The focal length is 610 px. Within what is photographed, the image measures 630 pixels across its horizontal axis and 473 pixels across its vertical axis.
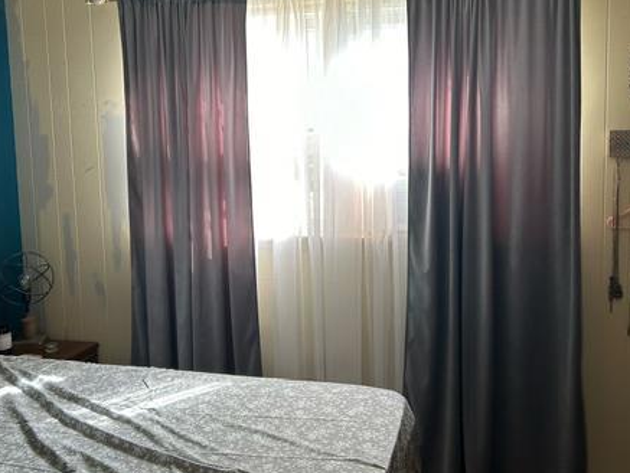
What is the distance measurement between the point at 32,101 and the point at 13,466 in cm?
202

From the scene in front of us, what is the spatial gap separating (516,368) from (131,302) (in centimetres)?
179

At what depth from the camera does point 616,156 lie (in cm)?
238

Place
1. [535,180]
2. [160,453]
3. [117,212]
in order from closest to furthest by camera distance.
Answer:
[160,453]
[535,180]
[117,212]

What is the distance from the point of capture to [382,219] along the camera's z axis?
2633 millimetres

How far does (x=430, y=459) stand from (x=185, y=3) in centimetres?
225

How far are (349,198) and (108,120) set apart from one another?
1281 mm

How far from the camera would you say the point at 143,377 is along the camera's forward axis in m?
2.26

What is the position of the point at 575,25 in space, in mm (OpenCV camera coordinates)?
(1001, -810, 2253)

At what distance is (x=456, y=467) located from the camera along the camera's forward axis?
257 cm

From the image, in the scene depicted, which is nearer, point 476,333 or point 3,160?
point 476,333

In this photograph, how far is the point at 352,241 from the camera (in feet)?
8.85

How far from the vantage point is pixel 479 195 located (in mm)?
2412

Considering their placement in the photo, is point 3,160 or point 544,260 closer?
point 544,260

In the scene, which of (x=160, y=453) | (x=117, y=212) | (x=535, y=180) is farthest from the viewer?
(x=117, y=212)

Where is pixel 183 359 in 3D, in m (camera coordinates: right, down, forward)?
(-0.60, 0.56, 2.87)

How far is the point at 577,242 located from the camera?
2.35m

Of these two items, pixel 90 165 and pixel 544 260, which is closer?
pixel 544 260

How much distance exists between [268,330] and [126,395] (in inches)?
35.9

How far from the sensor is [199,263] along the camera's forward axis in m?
2.80

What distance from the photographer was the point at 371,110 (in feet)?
8.40

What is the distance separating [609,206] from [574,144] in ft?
1.09

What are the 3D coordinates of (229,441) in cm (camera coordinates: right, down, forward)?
(-24, 58, 177)
